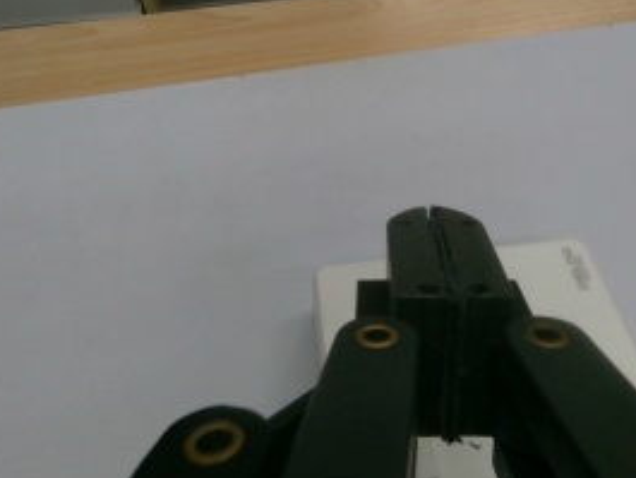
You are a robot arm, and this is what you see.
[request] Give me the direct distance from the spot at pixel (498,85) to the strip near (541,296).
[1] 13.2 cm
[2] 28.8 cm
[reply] 1
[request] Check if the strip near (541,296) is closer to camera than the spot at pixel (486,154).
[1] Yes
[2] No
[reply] 1
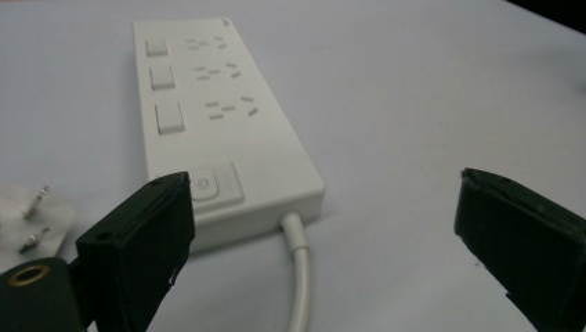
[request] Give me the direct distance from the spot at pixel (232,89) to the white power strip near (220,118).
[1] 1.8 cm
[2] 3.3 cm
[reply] 2
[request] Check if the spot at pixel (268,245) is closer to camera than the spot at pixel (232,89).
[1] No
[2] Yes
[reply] 2
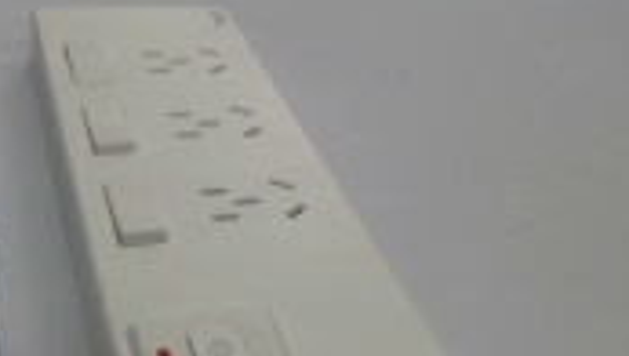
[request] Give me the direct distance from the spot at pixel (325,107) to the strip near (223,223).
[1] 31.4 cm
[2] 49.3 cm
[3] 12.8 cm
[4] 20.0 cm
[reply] 3
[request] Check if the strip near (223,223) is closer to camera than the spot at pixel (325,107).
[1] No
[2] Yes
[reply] 2
